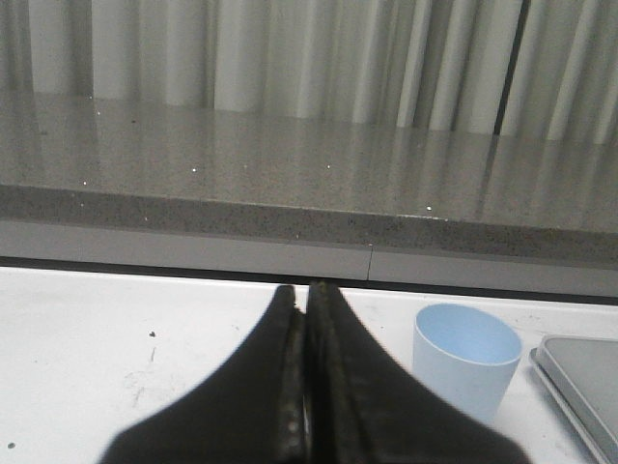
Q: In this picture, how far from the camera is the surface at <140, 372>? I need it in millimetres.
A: 393 mm, roughly.
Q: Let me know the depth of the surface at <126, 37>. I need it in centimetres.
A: Roughly 107.2 cm.
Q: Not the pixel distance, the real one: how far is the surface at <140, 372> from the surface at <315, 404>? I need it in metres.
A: About 0.348 m apart.
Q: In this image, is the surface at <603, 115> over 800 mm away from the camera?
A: Yes.
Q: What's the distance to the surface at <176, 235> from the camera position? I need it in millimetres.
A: Around 539 mm.
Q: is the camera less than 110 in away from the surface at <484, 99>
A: Yes.
